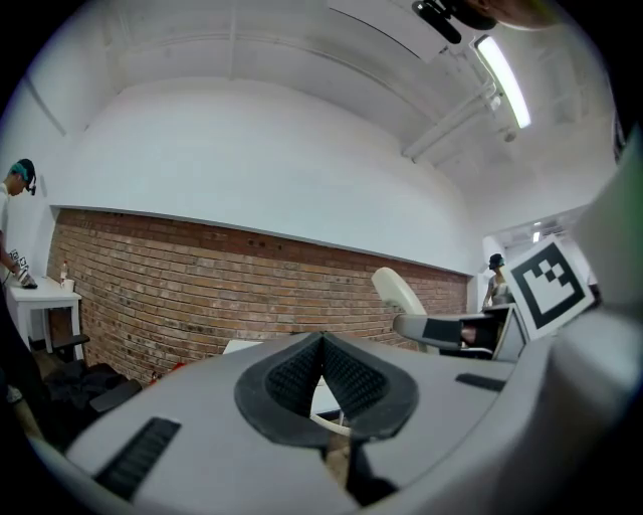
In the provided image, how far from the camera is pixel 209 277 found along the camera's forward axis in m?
0.822

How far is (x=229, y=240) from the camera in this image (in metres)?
0.901

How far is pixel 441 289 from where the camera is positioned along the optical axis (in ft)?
5.560

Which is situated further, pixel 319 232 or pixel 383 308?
pixel 383 308

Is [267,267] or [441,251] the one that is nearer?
[267,267]

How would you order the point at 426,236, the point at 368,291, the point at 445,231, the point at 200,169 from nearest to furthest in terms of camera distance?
the point at 200,169 < the point at 368,291 < the point at 426,236 < the point at 445,231

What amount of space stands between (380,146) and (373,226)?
1103mm

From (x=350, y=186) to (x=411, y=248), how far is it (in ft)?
2.673

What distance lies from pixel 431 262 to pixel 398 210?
681 mm

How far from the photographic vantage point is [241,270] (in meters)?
0.904

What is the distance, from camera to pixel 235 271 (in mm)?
889

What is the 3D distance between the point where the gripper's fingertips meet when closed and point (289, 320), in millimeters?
957

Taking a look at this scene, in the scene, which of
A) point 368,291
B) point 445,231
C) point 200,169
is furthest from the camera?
point 445,231

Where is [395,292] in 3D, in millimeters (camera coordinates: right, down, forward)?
(98, 46, 189)

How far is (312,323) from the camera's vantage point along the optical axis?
1019 millimetres

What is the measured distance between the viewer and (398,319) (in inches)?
6.02

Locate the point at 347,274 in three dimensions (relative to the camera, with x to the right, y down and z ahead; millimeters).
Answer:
(196, 129, 1180)

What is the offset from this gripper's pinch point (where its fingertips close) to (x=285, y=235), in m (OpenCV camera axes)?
(-0.237, -0.191, 0.821)

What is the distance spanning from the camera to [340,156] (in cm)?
117.9

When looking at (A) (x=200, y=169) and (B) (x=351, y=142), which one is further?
(B) (x=351, y=142)

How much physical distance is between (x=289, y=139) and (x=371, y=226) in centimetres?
96.8

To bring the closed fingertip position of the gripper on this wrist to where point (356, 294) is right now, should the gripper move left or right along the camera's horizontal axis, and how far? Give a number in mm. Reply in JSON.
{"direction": "right", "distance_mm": 264}

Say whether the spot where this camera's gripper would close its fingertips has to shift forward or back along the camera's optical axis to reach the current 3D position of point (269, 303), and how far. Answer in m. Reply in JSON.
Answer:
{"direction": "forward", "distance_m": 0.827}

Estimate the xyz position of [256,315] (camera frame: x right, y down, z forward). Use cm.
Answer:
(-42.0, 36.9, 89.3)

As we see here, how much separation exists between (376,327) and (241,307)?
1.074 metres

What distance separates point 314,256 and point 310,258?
3.2 cm

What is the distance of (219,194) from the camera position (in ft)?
2.558
